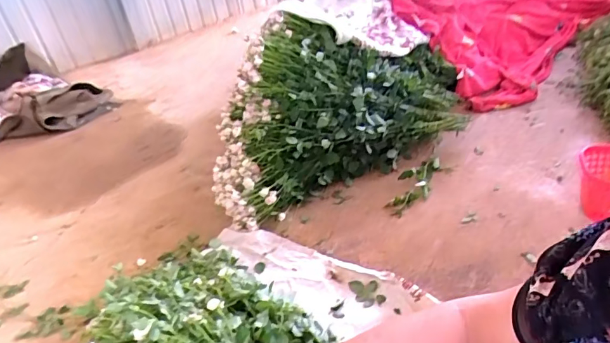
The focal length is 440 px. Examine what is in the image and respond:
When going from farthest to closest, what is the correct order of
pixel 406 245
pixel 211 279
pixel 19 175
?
pixel 19 175 > pixel 406 245 > pixel 211 279

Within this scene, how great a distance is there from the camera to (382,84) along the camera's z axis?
4.422 ft

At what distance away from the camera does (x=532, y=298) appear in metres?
0.290

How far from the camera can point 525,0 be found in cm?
185.2

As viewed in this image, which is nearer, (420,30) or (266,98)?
(266,98)

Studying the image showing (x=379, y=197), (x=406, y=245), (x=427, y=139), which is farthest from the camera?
(x=427, y=139)

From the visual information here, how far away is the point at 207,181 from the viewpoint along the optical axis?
56.40 inches

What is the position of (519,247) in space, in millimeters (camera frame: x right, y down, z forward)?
(493, 175, 998)

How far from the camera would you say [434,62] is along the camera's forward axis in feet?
5.351

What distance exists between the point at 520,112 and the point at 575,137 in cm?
21.6

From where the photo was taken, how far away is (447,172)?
126.1 cm

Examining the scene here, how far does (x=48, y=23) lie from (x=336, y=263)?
2231 millimetres

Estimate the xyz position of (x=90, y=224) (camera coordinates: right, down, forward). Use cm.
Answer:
(-61.4, 15.4, 128.9)

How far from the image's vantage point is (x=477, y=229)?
106.9 cm

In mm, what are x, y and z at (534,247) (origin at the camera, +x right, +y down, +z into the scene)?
(521, 173, 988)

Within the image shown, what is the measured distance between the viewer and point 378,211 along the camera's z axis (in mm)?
1188

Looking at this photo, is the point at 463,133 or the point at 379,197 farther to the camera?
the point at 463,133

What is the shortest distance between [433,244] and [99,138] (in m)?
1.374

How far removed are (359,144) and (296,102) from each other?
22.6cm

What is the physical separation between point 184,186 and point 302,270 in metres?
0.581

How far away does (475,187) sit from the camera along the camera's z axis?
3.871 ft

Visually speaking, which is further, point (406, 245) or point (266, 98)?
point (266, 98)

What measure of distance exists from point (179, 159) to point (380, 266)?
899mm
